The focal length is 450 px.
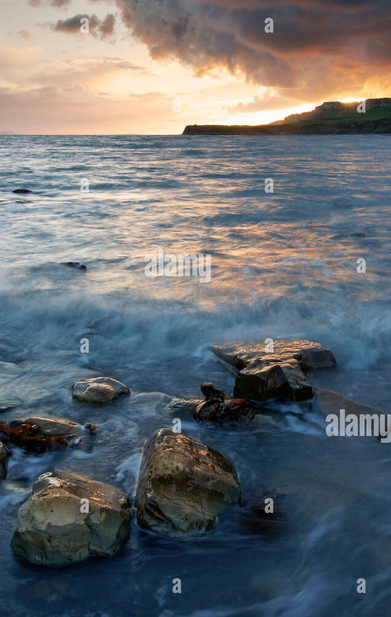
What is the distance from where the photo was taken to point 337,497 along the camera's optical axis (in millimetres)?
3708

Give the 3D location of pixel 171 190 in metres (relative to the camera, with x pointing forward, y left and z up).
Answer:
(23.77, 1.30, 6.28)

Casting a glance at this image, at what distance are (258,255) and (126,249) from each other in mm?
3323

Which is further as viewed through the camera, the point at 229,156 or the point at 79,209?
the point at 229,156

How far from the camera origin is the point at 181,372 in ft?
19.2

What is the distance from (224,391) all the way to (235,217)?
1116 cm

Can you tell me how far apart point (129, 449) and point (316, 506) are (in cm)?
167

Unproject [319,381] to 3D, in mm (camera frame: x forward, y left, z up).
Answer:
(5464, -1478, -862)

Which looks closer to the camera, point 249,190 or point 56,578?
point 56,578

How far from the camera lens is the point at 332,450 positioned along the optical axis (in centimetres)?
426

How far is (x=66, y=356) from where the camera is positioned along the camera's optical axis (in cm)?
623

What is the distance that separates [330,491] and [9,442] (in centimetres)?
285

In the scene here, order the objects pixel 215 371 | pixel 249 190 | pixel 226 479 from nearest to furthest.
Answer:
1. pixel 226 479
2. pixel 215 371
3. pixel 249 190

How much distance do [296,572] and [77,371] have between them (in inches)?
140

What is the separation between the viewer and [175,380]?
5622 mm

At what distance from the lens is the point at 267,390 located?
16.0 ft

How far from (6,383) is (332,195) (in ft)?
54.6

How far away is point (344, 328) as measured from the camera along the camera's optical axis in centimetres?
683

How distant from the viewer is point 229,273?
9.37 metres

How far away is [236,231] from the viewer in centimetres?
1349

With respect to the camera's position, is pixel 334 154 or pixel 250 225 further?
pixel 334 154

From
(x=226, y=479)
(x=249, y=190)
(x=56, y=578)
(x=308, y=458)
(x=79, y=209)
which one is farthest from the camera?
(x=249, y=190)

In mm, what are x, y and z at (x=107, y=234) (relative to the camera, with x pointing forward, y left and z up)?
(13204, 2603, 2205)
